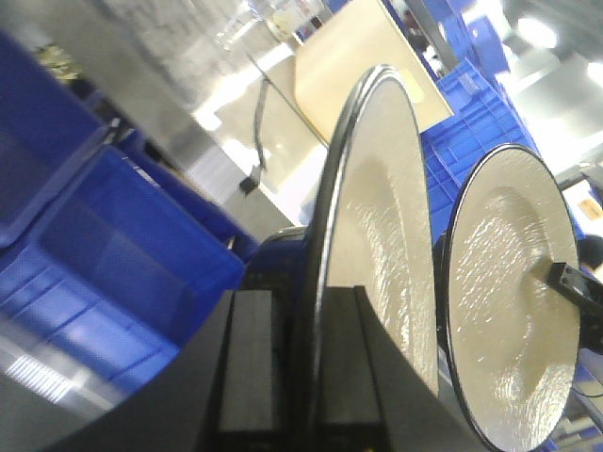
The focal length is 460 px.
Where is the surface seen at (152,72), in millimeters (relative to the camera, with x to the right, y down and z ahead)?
(-142, -133, 472)

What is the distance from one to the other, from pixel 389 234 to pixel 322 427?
15.2 cm

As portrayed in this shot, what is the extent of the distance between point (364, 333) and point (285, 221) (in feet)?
1.511

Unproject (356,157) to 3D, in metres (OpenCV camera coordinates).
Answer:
(0.024, -0.018, 0.176)

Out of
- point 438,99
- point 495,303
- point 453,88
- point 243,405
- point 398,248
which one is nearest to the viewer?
point 243,405

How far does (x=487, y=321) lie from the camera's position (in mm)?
347

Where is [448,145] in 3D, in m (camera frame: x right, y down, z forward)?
(0.338, -0.128, 1.014)

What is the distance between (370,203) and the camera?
0.657 feet

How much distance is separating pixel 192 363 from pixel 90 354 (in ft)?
2.546

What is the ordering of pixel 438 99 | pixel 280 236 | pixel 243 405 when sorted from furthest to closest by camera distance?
pixel 438 99
pixel 280 236
pixel 243 405

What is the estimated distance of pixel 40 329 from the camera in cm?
73.0

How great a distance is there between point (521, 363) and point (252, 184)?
31.6cm

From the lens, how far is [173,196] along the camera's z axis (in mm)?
1004

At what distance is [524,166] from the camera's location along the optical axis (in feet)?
1.215

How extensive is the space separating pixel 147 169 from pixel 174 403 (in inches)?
37.40

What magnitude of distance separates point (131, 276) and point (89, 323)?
0.786 ft

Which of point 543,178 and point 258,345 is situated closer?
point 258,345

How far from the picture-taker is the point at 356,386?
81 mm

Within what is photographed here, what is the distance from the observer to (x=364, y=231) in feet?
0.646

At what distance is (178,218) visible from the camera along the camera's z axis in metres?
0.986

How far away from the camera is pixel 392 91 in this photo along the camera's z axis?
0.603 ft
